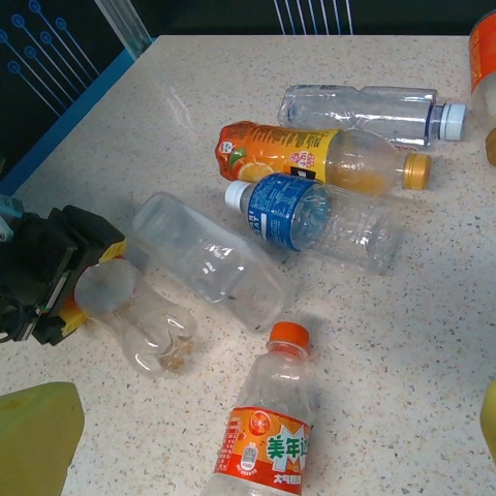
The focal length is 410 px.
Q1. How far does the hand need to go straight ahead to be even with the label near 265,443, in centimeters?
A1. about 9.9 cm

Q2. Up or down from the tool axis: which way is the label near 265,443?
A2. down

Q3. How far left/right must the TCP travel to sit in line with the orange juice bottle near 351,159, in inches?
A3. 2.5 in right

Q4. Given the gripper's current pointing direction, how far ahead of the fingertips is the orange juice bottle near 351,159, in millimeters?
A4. about 280 mm

